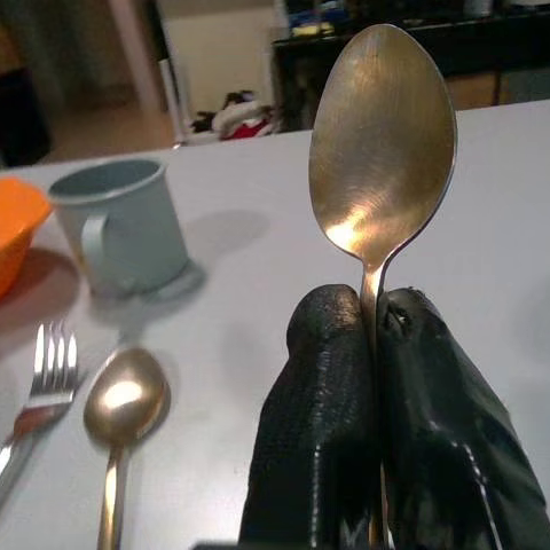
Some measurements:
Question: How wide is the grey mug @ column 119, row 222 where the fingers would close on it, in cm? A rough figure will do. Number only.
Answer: 7

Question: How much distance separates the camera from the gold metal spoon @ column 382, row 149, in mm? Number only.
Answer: 114

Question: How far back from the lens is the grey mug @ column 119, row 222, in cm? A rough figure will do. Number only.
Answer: 30

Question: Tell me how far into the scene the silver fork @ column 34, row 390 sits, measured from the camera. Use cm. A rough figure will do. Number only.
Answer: 25

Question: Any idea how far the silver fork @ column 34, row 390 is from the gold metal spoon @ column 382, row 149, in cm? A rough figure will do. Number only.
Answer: 24

